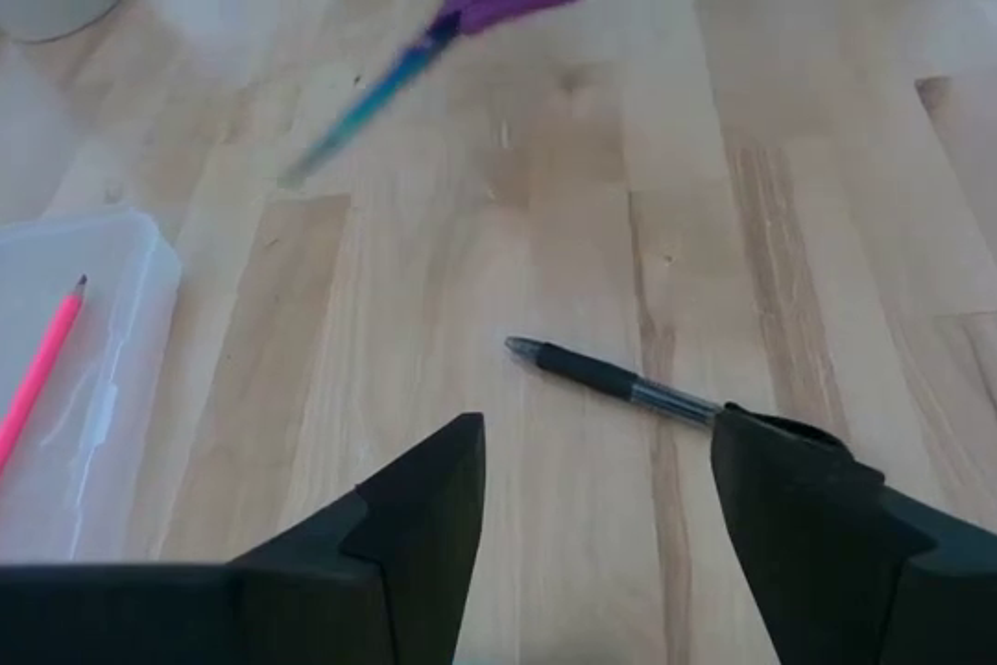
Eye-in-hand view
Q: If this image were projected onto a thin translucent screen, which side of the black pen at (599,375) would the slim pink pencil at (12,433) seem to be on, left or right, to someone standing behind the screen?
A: right
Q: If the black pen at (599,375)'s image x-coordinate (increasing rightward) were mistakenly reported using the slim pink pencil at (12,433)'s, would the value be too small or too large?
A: too small
